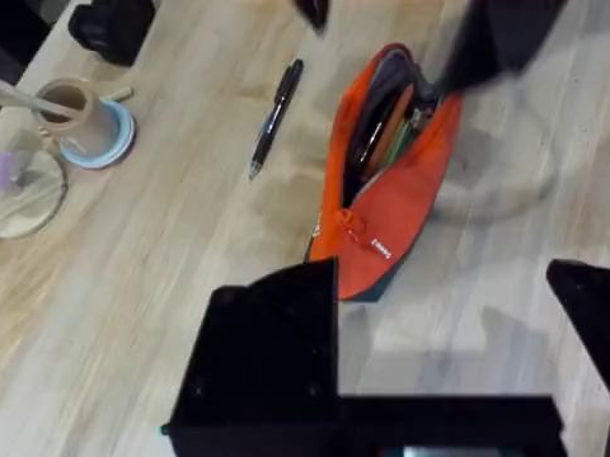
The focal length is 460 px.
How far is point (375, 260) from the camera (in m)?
0.372
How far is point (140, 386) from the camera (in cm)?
41.8
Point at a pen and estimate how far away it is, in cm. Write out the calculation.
Location: (290, 78)
Edges: (249, 179), (299, 58)
Size in the image = √((299 - 249)² + (179 - 58)²) = 131 px
Actual size ≈ 14.5 cm
Distance = focal length × actual size / size in the image = 460 × 14.5 / 131 = 50.9 cm
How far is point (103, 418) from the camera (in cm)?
41.2
